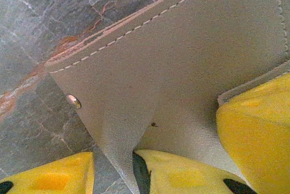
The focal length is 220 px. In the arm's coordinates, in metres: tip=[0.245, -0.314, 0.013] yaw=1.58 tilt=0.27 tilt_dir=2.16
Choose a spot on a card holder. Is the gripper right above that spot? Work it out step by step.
Card holder: pixel (177, 59)
Spot straight below the gripper: (117, 156)
Offset right in the image ≈ 0.019 m
Offset up in the image ≈ 0.044 m
Image right, in the arm's axes = (cos(yaw), sin(yaw)) = (cos(1.58), sin(1.58)) = (-0.009, 1.000)
Image up, in the arm's axes = (-sin(yaw), cos(yaw)) = (-1.000, -0.009)
Move = offset right × image right + offset up × image up = 0.019 × (-0.009, 1.000) + 0.044 × (-1.000, -0.009) = (-0.044, 0.019) m
Target = tip + move = (0.245, -0.314) + (-0.044, 0.019) = (0.201, -0.295) m
Length of the move = √((-0.044)² + 0.019²) = 0.048 m
Lined up (within 0.02 m)? 0.048 ≥ 0.02, so no
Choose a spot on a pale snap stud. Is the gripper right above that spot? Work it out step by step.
Pale snap stud: pixel (74, 101)
Spot straight below the gripper: (117, 156)
Offset right in the image ≈ -0.016 m
Offset up in the image ≈ 0.030 m
Image right, in the arm's axes = (cos(yaw), sin(yaw)) = (cos(1.58), sin(1.58)) = (-0.009, 1.000)
Image up, in the arm's axes = (-sin(yaw), cos(yaw)) = (-1.000, -0.009)
Move = offset right × image right + offset up × image up = -0.016 × (-0.009, 1.000) + 0.030 × (-1.000, -0.009) = (-0.030, -0.016) m
Target = tip + move = (0.245, -0.314) + (-0.030, -0.016) = (0.215, -0.330) m
Length of the move = √((-0.030)² + (-0.016)²) = 0.034 m
Lined up (within 0.02 m)? 0.034 ≥ 0.02, so no
